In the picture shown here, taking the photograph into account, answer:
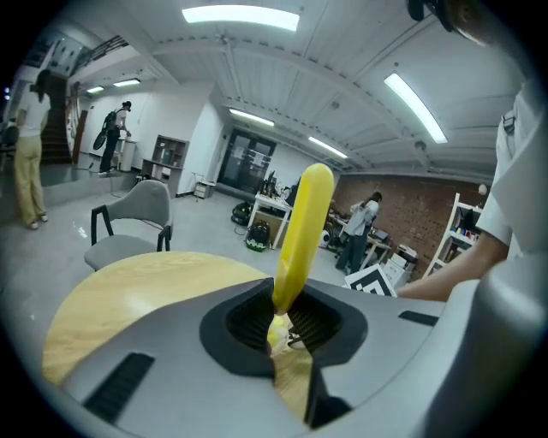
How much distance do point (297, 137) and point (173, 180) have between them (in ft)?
12.538

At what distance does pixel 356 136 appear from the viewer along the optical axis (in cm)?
268.3

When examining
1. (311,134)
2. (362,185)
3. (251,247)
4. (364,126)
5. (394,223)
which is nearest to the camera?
(251,247)

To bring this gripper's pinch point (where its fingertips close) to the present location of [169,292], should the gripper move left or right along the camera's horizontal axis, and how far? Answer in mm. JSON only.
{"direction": "left", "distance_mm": 252}

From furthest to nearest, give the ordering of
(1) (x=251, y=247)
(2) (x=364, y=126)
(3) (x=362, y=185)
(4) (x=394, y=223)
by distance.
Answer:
(3) (x=362, y=185)
(4) (x=394, y=223)
(2) (x=364, y=126)
(1) (x=251, y=247)

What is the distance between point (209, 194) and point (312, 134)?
3.536m

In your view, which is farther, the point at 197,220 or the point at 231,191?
the point at 231,191

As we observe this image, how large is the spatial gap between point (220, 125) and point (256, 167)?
1862 mm

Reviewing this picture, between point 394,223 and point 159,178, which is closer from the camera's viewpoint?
point 159,178

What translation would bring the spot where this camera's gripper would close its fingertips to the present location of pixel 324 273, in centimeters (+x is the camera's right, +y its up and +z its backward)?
(81.9, -92.1, -190.7)

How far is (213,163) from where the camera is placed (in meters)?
3.941

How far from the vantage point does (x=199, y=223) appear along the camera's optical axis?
2071mm

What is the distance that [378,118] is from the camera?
5.615ft

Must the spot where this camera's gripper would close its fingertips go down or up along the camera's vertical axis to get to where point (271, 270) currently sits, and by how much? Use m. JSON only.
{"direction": "down", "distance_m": 0.669}

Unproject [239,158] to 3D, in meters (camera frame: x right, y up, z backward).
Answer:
(-1.345, 2.103, -4.398)

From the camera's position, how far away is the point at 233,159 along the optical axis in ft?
14.374

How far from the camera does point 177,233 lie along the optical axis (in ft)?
5.144

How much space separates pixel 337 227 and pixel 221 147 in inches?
183.48

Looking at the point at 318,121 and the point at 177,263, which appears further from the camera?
the point at 318,121

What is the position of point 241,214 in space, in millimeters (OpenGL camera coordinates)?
(-722, 39, -2599)

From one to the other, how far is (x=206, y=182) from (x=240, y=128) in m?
2.427

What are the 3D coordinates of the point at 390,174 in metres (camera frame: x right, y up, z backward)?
(3.290, 1.187, -2.905)

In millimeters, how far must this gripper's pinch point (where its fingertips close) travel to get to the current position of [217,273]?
321

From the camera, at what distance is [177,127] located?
7.177ft

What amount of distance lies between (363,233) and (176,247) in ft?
9.474

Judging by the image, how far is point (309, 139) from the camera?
3.899m

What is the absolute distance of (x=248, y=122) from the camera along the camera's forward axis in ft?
12.424
